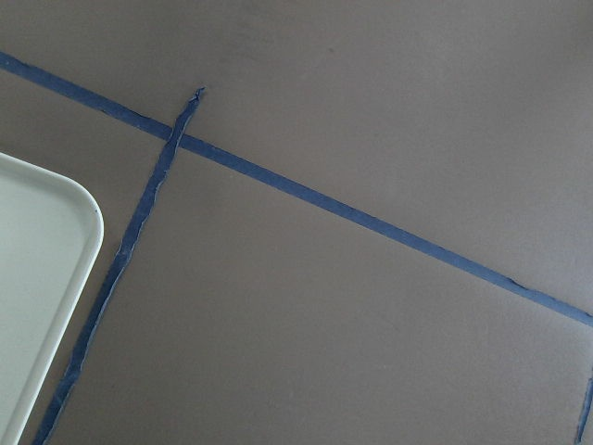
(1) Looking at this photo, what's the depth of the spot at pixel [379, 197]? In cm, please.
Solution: 33.1 cm
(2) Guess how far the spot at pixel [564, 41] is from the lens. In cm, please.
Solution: 39.0 cm
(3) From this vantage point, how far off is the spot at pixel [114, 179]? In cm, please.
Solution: 28.1 cm
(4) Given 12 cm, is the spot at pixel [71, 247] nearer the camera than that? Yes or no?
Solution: No
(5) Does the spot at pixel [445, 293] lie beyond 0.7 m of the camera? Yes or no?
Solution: No
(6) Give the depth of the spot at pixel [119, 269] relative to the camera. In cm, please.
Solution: 27.9 cm
